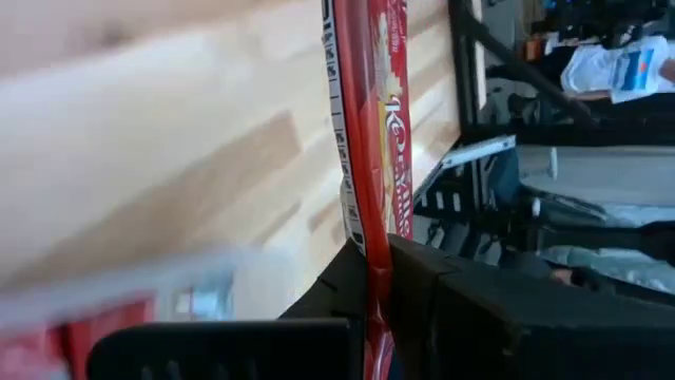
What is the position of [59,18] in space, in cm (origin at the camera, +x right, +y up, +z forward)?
(-15.9, 9.9, 19.1)

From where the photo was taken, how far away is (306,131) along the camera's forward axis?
1.287 ft

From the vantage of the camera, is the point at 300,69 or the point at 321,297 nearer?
the point at 321,297

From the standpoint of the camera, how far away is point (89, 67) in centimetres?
20.5

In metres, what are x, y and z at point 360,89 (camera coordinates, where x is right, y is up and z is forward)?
(0.005, 0.026, 0.084)

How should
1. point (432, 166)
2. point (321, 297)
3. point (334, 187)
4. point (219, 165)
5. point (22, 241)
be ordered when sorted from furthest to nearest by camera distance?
point (432, 166) → point (334, 187) → point (219, 165) → point (22, 241) → point (321, 297)

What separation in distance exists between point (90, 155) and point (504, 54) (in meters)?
0.722

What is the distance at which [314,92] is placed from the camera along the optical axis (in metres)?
0.399

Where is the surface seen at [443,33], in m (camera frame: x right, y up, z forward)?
(0.203, 0.317, 0.669)

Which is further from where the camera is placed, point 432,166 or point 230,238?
point 432,166

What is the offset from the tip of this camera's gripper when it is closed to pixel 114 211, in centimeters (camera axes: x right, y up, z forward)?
(-16.2, 0.7, 11.8)

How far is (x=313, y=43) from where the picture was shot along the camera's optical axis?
0.388m

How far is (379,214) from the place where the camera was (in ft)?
0.293

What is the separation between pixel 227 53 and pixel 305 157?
0.463 feet

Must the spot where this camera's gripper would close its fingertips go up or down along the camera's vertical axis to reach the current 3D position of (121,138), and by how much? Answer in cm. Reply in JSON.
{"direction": "up", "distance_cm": 5.6}

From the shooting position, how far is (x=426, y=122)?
64.7 cm

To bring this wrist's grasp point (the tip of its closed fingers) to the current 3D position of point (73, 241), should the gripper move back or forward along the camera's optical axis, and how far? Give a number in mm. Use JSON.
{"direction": "forward", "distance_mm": 99}

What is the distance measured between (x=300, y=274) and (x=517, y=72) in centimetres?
59.8

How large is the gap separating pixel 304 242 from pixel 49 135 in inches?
10.29

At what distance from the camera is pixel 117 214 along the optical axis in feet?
0.750

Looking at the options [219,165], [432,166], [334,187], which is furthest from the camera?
[432,166]

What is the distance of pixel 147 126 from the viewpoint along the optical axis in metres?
0.239

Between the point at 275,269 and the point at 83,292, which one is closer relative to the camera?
the point at 83,292

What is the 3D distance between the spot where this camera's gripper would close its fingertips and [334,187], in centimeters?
34.1

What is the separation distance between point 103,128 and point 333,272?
21.3 centimetres

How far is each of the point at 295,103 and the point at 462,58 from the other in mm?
499

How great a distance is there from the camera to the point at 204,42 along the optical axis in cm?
27.0
